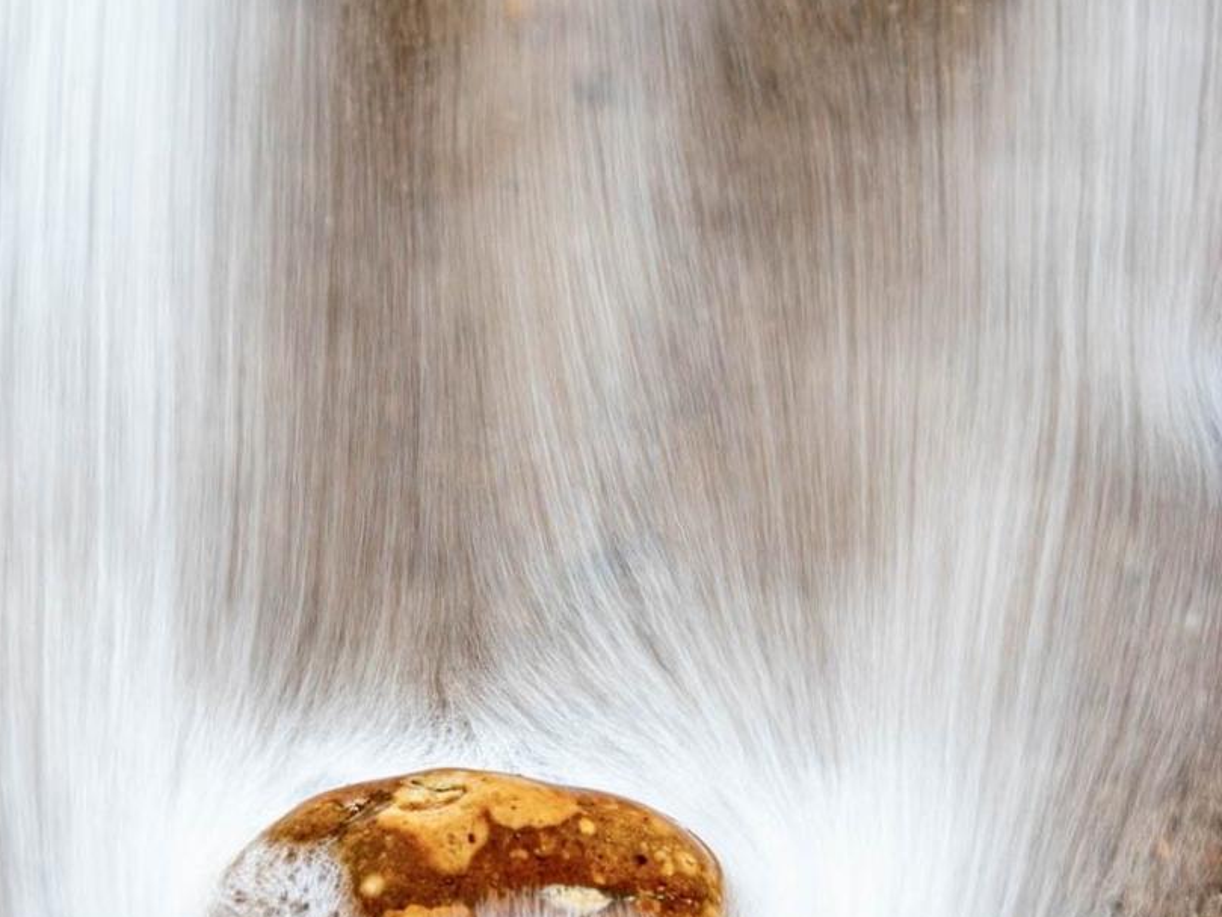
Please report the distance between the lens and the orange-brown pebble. 13.6 inches.
